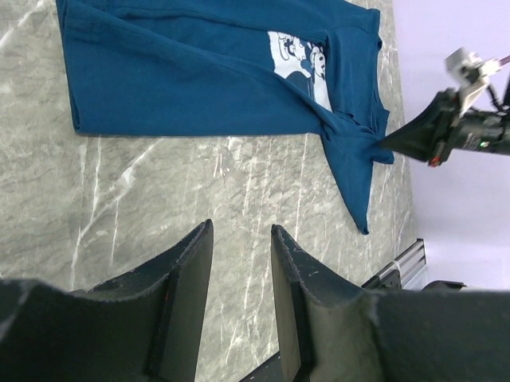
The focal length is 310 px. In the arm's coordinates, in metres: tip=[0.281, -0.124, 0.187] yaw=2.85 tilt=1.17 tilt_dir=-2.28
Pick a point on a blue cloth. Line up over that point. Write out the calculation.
Blue cloth: at (162, 68)
Where the gripper would land: (109, 227)
Gap right in the image ≈ 0.034 m
Gap up in the image ≈ 0.157 m
Image right, in the arm's axes = (cos(yaw), sin(yaw)) = (cos(2.85), sin(2.85)) = (-0.958, 0.287)
Image up, in the arm's axes = (-sin(yaw), cos(yaw)) = (-0.287, -0.958)
Move = gap right · image right + gap up · image up = 0.034 · (-0.958, 0.287) + 0.157 · (-0.287, -0.958) = (-0.078, -0.141) m
New position = tip + move = (0.281, -0.124) + (-0.078, -0.141) = (0.203, -0.265) m
Length of the move = √((-0.078)² + (-0.141)²) = 0.161 m
Already lined up (within 0.02 m)? 0.161 ≥ 0.02, so no
